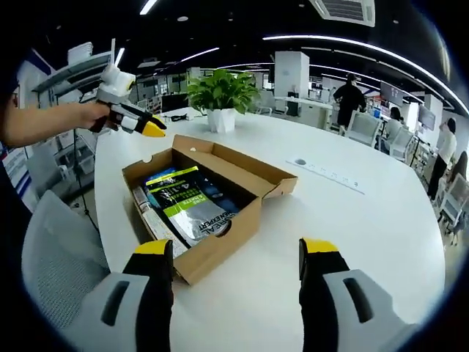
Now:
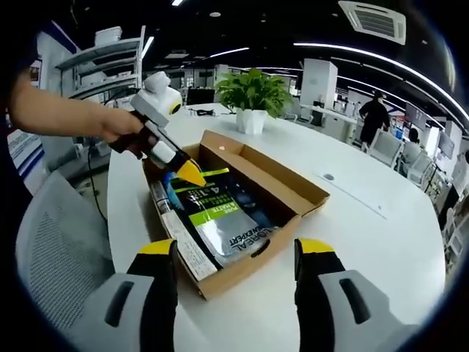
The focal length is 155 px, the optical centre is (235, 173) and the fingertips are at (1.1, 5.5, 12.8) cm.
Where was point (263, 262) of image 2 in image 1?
[237, 245]
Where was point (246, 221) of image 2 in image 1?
[213, 209]
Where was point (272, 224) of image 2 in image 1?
[239, 209]
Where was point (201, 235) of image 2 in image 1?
[174, 224]
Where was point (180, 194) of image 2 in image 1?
[155, 193]
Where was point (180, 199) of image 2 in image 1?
[155, 198]
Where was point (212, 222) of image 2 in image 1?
[183, 212]
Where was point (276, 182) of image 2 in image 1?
[244, 172]
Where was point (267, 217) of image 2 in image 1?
[234, 204]
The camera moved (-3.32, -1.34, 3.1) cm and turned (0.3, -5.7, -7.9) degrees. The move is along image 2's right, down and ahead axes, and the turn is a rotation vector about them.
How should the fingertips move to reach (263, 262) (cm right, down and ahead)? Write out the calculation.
Match in image 1: (237, 245)
Lens distortion: too large to triangulate
Estimated depth ≈ 19.5 cm
Right of the camera ≈ 4.0 cm
Down from the camera ≈ 12.8 cm
Offset = (right, down, depth) − fingertips = (4.0, 12.8, 19.5) − (1.1, 5.5, 12.8) = (2.9, 7.3, 6.7) cm
Between the fingers? no
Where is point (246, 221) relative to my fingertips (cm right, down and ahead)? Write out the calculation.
Match in image 1: (213, 209)
Lens distortion: too large to triangulate
Estimated depth ≈ 20.8 cm
Right of the camera ≈ 1.5 cm
Down from the camera ≈ 6.7 cm
Offset = (right, down, depth) − fingertips = (1.5, 6.7, 20.8) − (1.1, 5.5, 12.8) = (0.4, 1.2, 8.0) cm
Between the fingers? no
